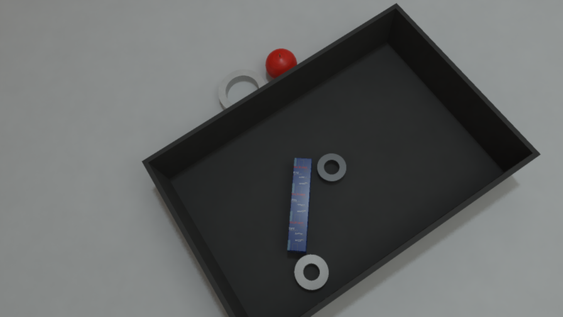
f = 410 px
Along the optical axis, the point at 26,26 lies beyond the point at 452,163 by 21 cm.
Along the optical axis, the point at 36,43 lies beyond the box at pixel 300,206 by 24 cm.
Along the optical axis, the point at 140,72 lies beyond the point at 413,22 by 16 cm.
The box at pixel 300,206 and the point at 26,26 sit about 85 cm from each other.
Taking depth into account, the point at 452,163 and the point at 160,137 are 63 cm apart.
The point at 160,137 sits 92 cm from the camera.
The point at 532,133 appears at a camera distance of 86 cm.
